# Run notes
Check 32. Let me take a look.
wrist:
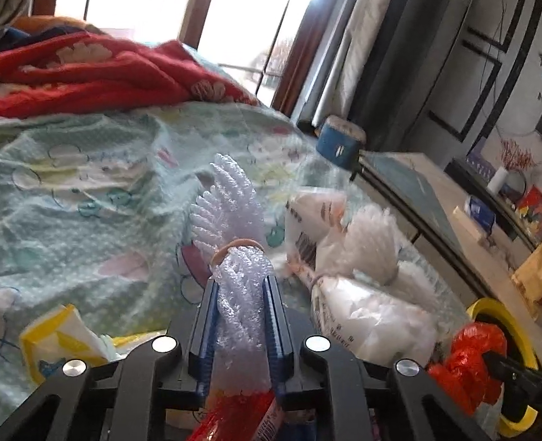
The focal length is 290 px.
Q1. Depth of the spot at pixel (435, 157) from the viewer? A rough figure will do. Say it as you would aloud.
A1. Two thousand two hundred eight millimetres

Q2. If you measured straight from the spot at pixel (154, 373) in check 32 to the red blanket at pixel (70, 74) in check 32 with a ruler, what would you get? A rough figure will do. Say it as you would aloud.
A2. Four hundred twenty-two millimetres

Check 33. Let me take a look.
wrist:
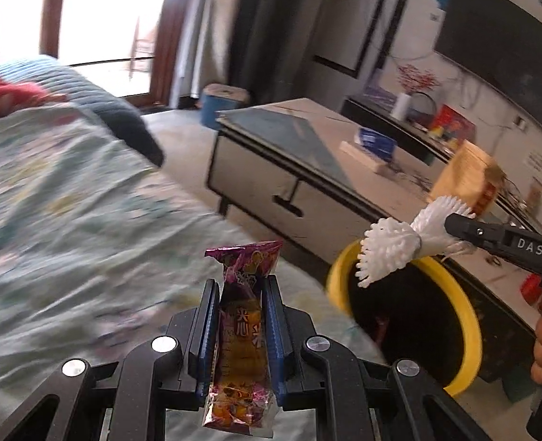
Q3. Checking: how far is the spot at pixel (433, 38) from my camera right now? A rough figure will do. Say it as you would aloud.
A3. One thousand six hundred twenty-nine millimetres

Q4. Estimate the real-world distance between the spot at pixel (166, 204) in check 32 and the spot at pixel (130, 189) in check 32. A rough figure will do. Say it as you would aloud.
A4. Forty-eight millimetres

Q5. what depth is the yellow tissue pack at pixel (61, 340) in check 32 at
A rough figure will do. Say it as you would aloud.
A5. One hundred two millimetres

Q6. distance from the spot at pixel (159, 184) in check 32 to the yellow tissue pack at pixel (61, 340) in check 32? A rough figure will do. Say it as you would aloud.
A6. One hundred sixty-three millimetres

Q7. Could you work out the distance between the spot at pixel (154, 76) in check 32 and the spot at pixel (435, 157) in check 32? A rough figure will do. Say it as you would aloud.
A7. Two thousand four hundred sixty-one millimetres

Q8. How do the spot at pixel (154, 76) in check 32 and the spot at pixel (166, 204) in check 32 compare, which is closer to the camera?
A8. The spot at pixel (166, 204) in check 32

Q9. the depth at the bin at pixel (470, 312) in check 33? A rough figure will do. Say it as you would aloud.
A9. Three hundred eighty millimetres

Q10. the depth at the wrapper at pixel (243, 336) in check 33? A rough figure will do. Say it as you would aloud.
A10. Ninety-six millimetres

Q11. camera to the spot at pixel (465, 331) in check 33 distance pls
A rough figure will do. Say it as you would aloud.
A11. Three hundred sixty-six millimetres

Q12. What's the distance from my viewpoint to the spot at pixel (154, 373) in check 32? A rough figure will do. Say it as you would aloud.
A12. Sixty-two millimetres

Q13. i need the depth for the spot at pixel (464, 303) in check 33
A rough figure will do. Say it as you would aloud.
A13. Three hundred ninety-eight millimetres

